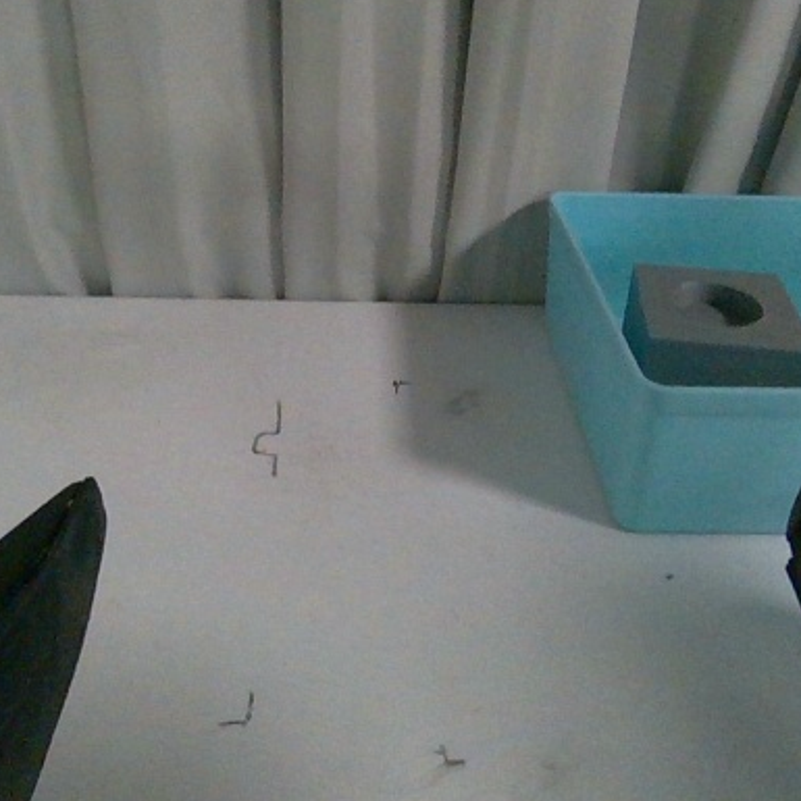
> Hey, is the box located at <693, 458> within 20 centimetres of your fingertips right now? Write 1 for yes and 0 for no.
0
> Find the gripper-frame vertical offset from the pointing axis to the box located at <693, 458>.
19.9 centimetres down
